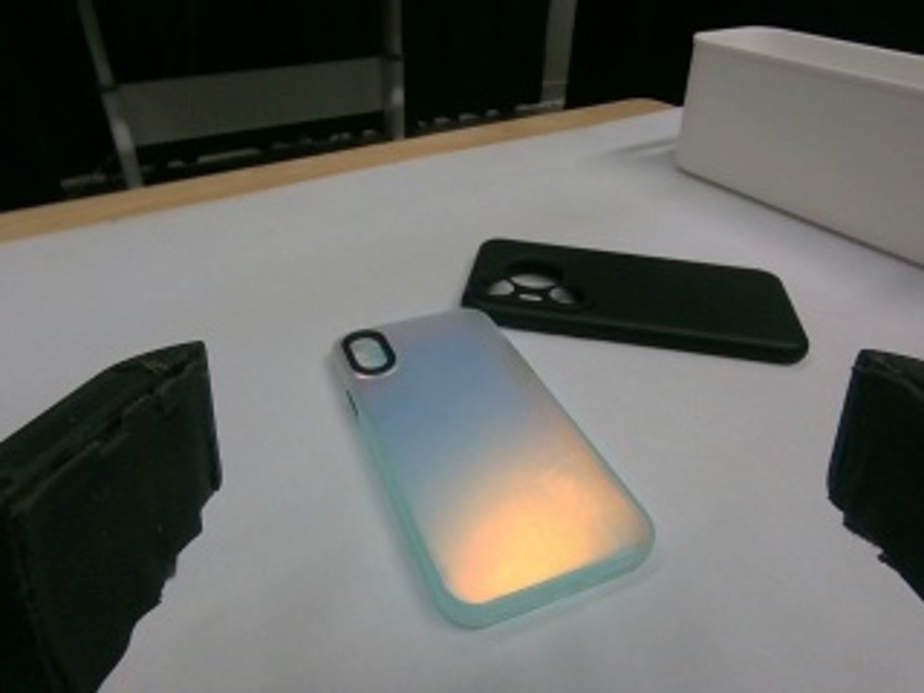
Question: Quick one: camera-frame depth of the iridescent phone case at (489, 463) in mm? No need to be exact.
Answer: 230 millimetres

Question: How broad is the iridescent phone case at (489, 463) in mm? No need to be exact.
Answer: 79 millimetres

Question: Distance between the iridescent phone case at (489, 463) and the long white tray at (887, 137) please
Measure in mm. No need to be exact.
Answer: 315 millimetres

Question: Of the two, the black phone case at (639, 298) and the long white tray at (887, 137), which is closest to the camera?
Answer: the black phone case

